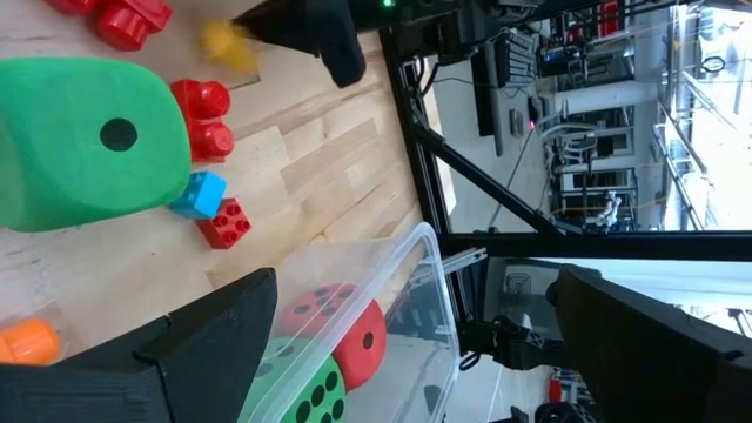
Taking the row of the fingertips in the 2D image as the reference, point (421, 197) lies above it.
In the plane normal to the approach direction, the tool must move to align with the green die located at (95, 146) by 15 centimeters to the left and 2 centimeters up.
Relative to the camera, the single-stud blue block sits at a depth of 28 centimeters.
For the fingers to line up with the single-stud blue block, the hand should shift 14 centimeters to the left.
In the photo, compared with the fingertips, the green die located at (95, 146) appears higher.
